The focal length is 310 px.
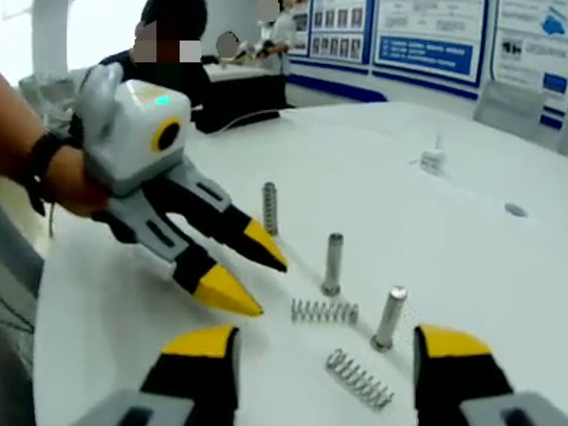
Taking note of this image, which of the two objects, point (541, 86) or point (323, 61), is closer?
point (541, 86)

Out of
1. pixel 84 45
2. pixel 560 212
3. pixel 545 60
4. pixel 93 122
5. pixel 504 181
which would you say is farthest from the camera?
pixel 84 45

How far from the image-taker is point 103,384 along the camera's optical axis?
16.4cm

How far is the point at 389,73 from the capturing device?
2492 mm

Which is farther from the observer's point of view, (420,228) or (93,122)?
(420,228)

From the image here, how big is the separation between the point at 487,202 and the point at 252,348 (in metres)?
0.39

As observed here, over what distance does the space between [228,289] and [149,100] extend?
0.13 m

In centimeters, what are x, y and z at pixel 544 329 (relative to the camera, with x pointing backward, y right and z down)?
(-18.1, 22.2, 11.2)

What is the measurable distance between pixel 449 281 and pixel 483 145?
0.56 meters

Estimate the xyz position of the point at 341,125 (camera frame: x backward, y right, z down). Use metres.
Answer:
(-0.723, 0.140, -0.217)

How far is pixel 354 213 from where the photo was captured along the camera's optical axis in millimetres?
364

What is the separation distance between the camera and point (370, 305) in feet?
0.78

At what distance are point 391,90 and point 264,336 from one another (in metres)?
2.81

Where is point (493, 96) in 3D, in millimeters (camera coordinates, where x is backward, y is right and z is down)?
(-1506, 1327, -737)

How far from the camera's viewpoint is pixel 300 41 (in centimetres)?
355.8

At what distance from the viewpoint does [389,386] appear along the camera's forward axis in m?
0.17

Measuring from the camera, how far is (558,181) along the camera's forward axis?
0.45m

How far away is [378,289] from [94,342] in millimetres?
247

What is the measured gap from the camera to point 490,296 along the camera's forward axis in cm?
22.9

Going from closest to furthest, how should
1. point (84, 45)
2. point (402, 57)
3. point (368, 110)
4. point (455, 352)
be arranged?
point (455, 352)
point (368, 110)
point (402, 57)
point (84, 45)

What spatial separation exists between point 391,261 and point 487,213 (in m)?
0.19

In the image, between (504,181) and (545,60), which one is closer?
(504,181)

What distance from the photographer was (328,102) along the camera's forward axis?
135.97 inches
